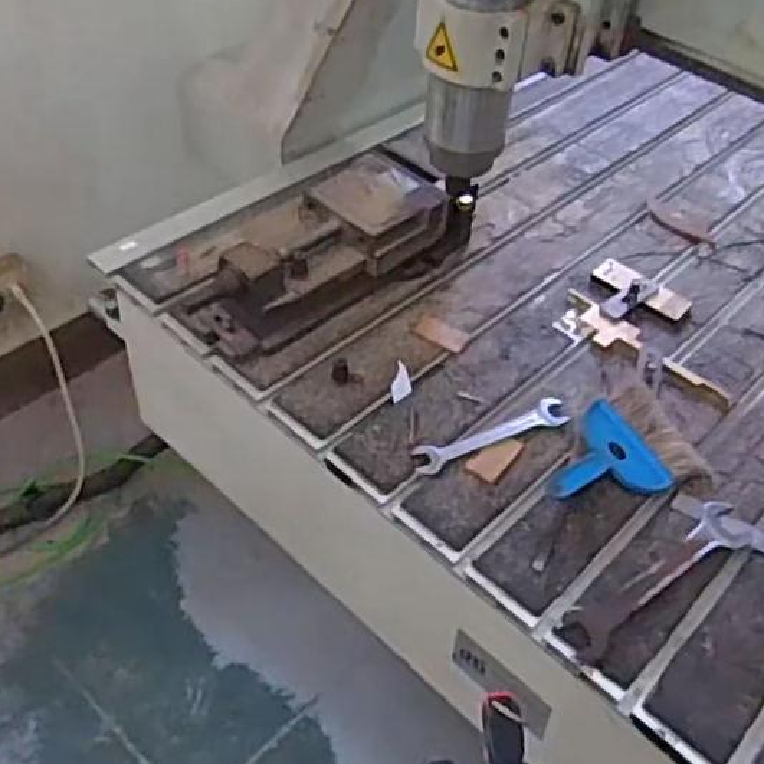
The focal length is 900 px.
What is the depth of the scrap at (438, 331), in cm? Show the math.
Opposite edges: (416, 321), (464, 347)
True size across the view ≈ 6.8 cm
Size in pixels = √((464 - 416)² + (347 - 321)²) = 55 px
Depth = focal length × true size / size in pixels = 900 × 6.8 / 55 = 111.3 cm
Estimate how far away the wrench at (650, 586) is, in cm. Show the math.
Opposite edges: (574, 660), (750, 524)
True size across the view ≈ 21.9 cm
Size in pixels = √((750 - 574)² + (660 - 524)²) = 222 px
Depth = focal length × true size / size in pixels = 900 × 21.9 / 222 = 88.8 cm
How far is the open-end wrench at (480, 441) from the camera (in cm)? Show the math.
Opposite edges: (416, 467), (564, 411)
True size across the view ≈ 17.8 cm
Size in pixels = √((564 - 416)² + (467 - 411)²) = 158 px
Depth = focal length × true size / size in pixels = 900 × 17.8 / 158 = 101.4 cm
